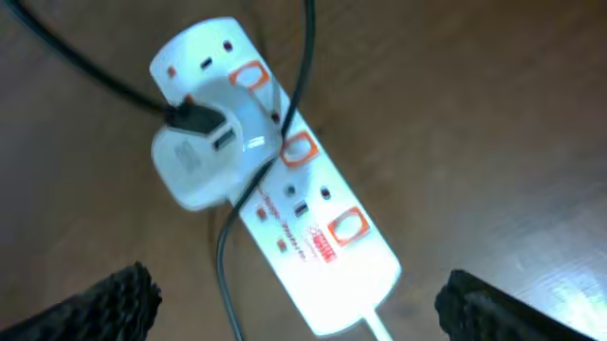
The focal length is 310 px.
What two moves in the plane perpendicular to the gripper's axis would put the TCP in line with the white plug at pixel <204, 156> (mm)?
51 mm to the left, then 10 mm up
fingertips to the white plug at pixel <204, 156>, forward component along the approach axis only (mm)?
approx. 78 mm
